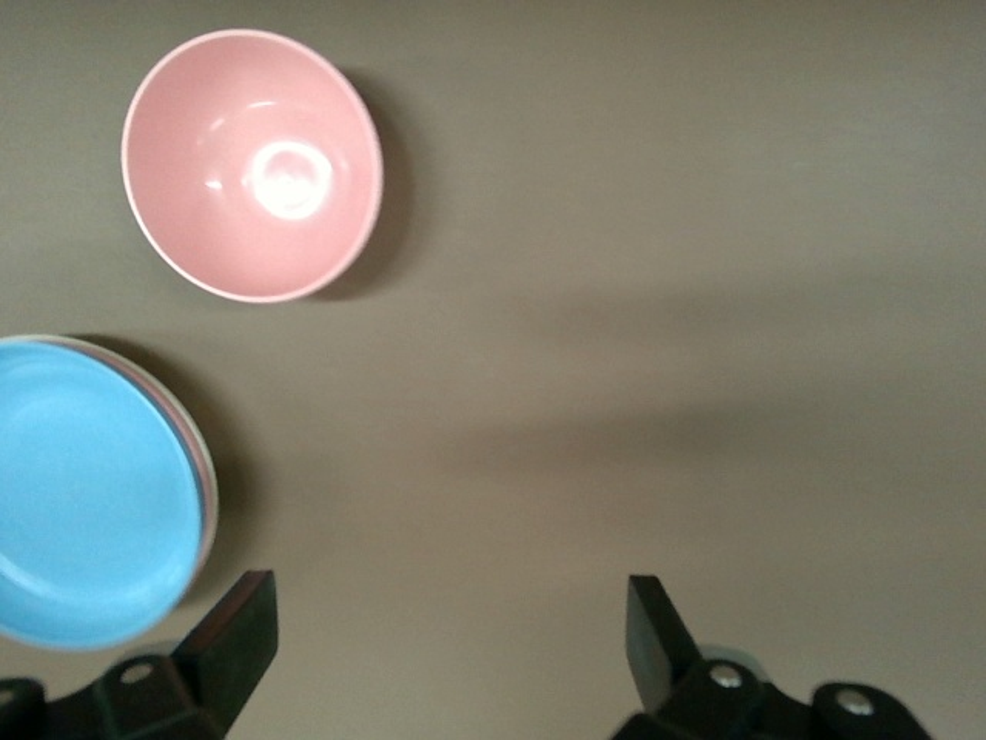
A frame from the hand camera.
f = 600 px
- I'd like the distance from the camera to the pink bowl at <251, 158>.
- approx. 35.0 cm
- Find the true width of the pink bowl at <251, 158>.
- approx. 14.2 cm
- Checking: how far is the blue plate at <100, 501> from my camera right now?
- approx. 39.6 cm
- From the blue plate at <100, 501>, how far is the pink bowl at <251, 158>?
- approx. 24.9 cm
